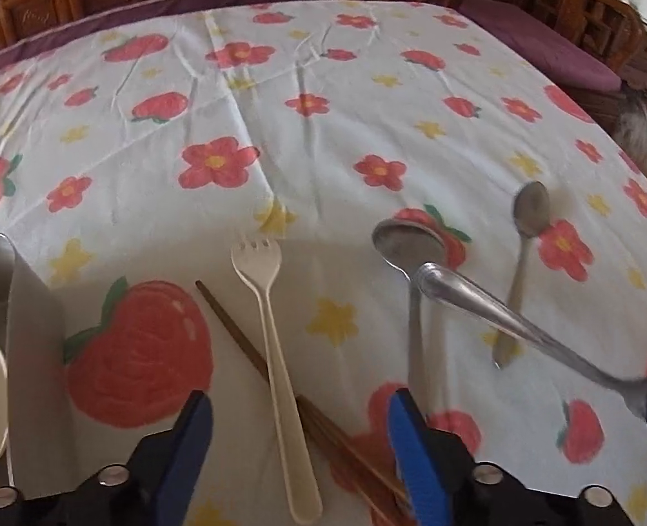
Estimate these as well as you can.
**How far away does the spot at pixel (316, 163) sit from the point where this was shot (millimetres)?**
262 millimetres

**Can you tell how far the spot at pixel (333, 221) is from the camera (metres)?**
0.232 metres

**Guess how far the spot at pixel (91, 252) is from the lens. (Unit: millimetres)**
206 millimetres

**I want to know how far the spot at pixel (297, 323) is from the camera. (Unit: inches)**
7.5 inches

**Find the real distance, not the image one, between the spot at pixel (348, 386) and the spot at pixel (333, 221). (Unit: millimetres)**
99 millimetres

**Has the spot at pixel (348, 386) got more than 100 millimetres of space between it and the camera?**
yes

